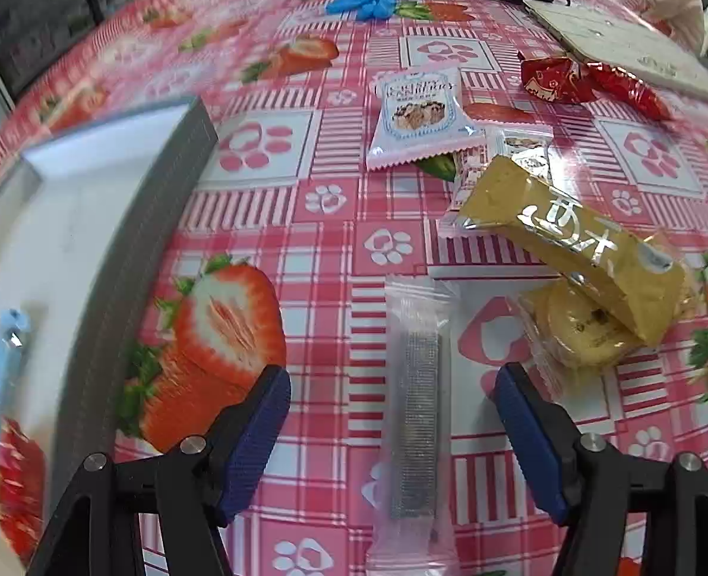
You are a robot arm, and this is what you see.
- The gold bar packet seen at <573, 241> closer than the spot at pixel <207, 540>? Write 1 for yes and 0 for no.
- 0
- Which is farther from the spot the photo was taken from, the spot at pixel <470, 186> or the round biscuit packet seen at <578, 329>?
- the spot at pixel <470, 186>
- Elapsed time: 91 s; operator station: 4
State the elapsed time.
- 91 s
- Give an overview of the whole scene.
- Several wrapped snacks are scattered on a patterned tablecloth, with a long, thin, clear packet between two dark gripper fingers. A white box with grey sides stands on the left and holds a few items. More packets, including shiny red ones, lie farther back near a pale board-like object.
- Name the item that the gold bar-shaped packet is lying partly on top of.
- A round biscuit in a clear wrapper
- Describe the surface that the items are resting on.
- They are on a table covered with a red, pink and white checked cloth printed with strawberries and paw prints.
